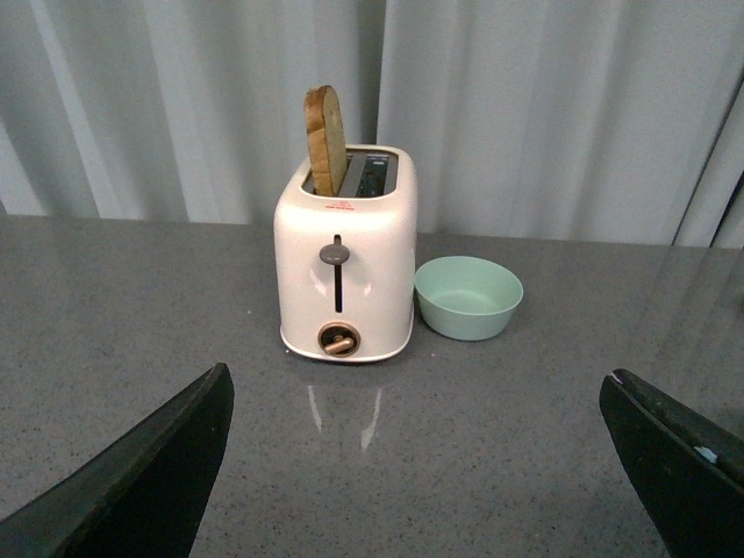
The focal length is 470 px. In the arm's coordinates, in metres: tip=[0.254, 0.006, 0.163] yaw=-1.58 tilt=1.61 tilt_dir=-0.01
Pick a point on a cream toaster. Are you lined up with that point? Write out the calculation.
Cream toaster: pixel (345, 262)
Spot straight below the gripper: below the picture
Offset right in the picture ≈ -0.027 m
Offset up in the picture ≈ 0.271 m
Picture right, in the arm's axes = (cos(yaw), sin(yaw)) = (cos(-1.58), sin(-1.58)) = (-0.009, -1.000)
Picture up, in the arm's axes = (-sin(yaw), cos(yaw)) = (1.000, -0.009)
Move = offset right × picture right + offset up × picture up = -0.027 × (-0.009, -1.000) + 0.271 × (1.000, -0.009) = (0.271, 0.025) m
Goal = tip + move = (0.254, 0.006) + (0.271, 0.025) = (0.525, 0.031) m
Distance to move = √(0.271² + 0.025²) = 0.272 m
Lined up (within 0.02 m)? 0.272 ≥ 0.02, so no
